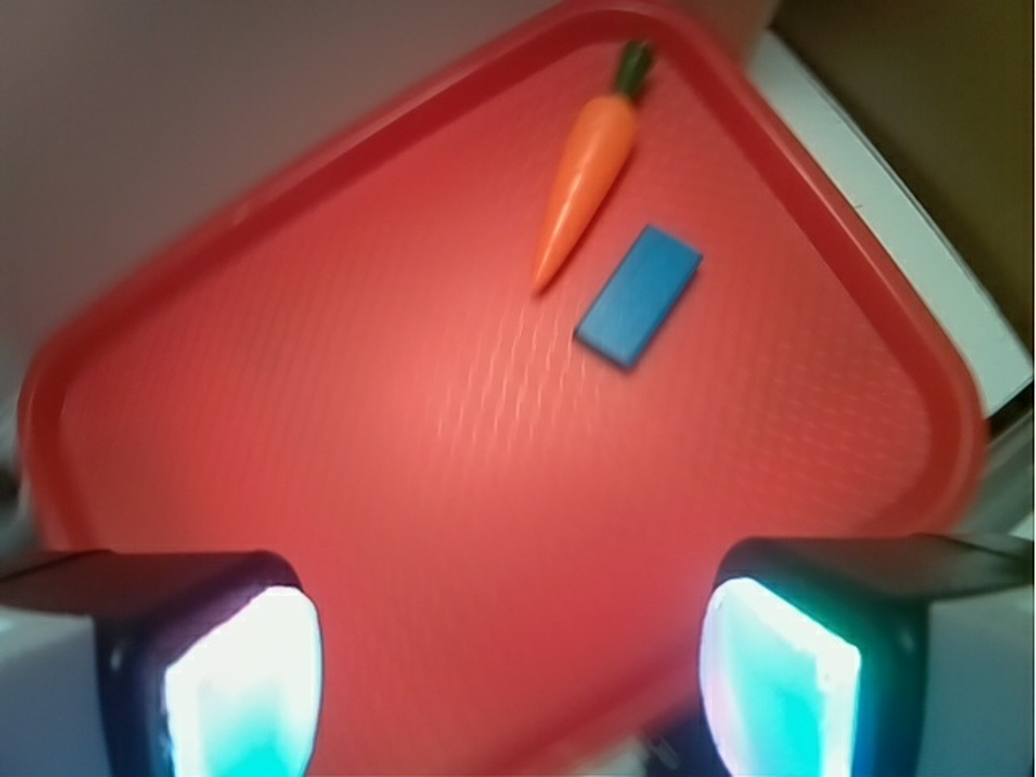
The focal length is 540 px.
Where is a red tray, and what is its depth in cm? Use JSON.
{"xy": [407, 536], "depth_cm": 24.7}
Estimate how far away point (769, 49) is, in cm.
26.4
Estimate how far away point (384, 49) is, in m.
0.252
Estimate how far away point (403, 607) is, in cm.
24.3
